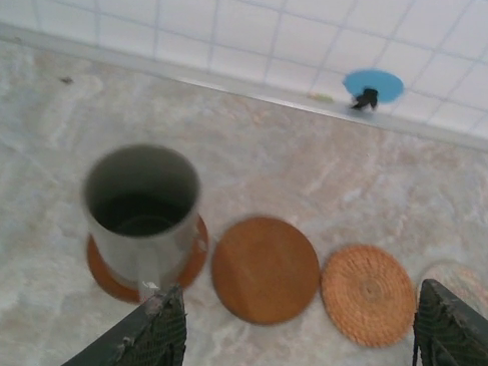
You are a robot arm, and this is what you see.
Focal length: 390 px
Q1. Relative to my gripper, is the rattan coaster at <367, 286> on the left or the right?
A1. Going by the photo, right.

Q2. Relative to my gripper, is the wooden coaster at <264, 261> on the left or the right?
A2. Going by the photo, left.

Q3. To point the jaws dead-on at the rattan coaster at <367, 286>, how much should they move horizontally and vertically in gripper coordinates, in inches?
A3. You'd move 2.9 in to the right and 9.0 in down.

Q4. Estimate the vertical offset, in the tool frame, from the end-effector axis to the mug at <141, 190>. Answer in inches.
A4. In the tool frame, the vertical correction needed to align with the mug at <141, 190> is 3.7 in down.

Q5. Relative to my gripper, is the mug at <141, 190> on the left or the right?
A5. Going by the photo, left.

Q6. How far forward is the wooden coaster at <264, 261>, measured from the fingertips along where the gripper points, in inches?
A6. The wooden coaster at <264, 261> is 9.2 in ahead.

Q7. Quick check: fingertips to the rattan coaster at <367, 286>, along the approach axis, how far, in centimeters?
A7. 24.0 cm ahead.

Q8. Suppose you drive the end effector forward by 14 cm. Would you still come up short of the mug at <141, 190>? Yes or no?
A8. Yes

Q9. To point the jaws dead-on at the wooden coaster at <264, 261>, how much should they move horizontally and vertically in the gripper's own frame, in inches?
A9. The sideways and vertical offset from the gripper's axis to the wooden coaster at <264, 261> is 1.3 in to the left and 7.5 in down.

